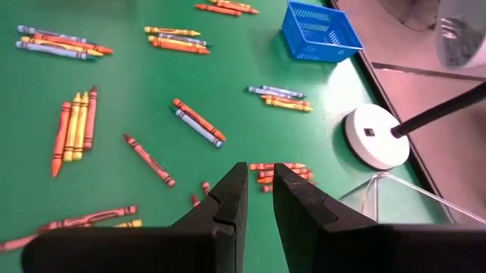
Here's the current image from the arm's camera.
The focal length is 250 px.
[request] Looking down the gripper's axis, how far ahead of the tips is the orange crayon at pixel (102, 49)?
[reply] 275 mm.
[request] How far is the red crayon at pixel (144, 155) from me, looking through this camera?
[reply] 303 mm.
[request] Tell me whether the red crayon at pixel (144, 155) is left or right of the end effector.
[reply] Left.
[request] Would the gripper have to move left or right to meet the orange crayon at pixel (102, 49)?
[reply] Left.
[request] what sideways move puts the gripper in line with the teal-tipped crayon at pixel (31, 46)?
[reply] Left: 281 mm.
[request] Which way, up or down in its own camera frame, should the end effector shift to point directly at the teal-tipped crayon at pixel (31, 46)?
[reply] Up.
[request] how far is the orange crayon at pixel (102, 49) off the gripper line vertically in the hand cam
[reply] Up: 46 mm.
